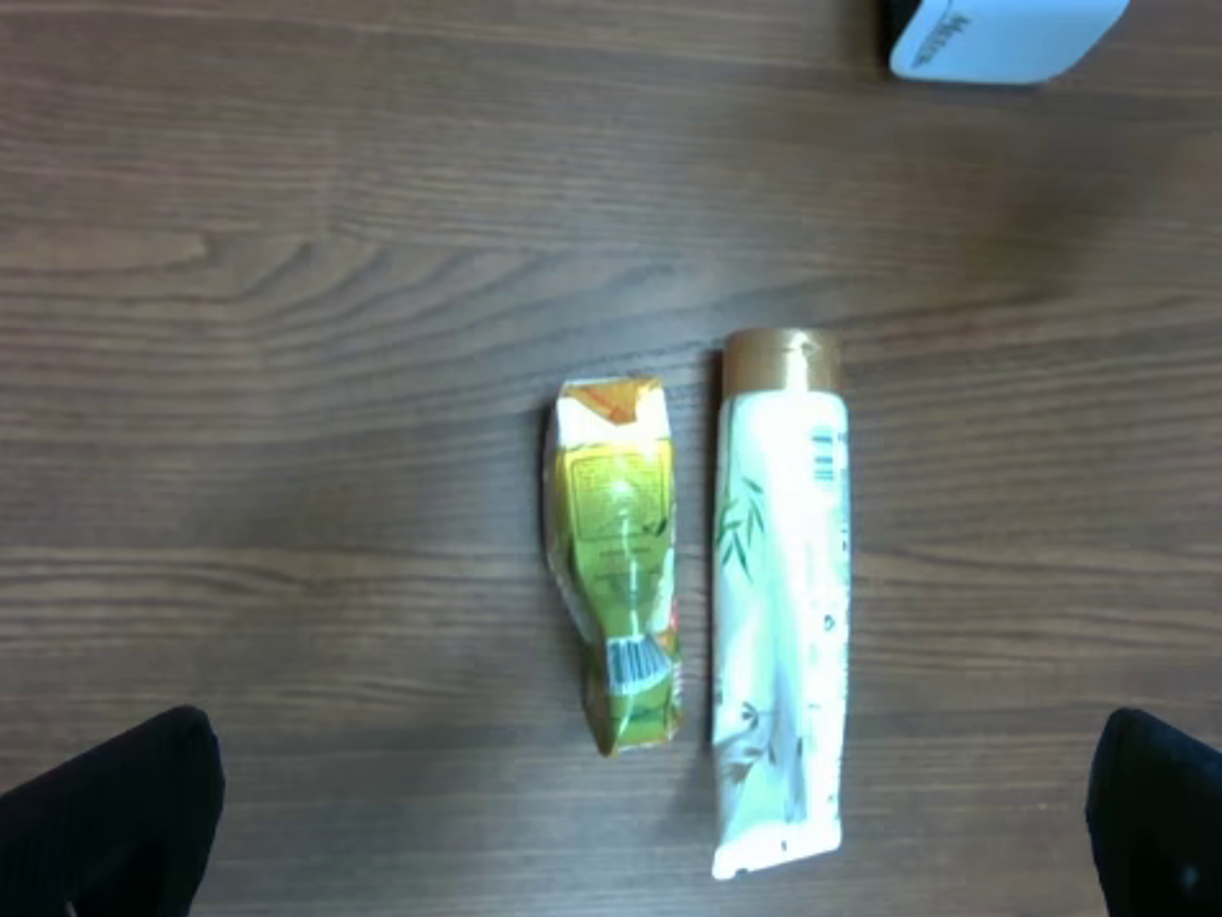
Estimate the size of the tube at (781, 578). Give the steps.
Physical size ≈ 19.7 cm
Edge pixels: (781, 331), (781, 861)
Apparent size = 861 - 331 = 530 px
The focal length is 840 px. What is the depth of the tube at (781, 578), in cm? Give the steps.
Distance from the camera = focal length * physical size / apparent size = 840 * 19.7 / 530 = 31.2 cm
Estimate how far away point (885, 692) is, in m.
0.362
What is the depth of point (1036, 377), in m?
0.382
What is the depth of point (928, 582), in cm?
36.8
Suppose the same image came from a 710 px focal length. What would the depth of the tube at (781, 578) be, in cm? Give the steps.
Distance from the camera = focal length * physical size / apparent size = 710 * 19.7 / 530 = 26.4 cm
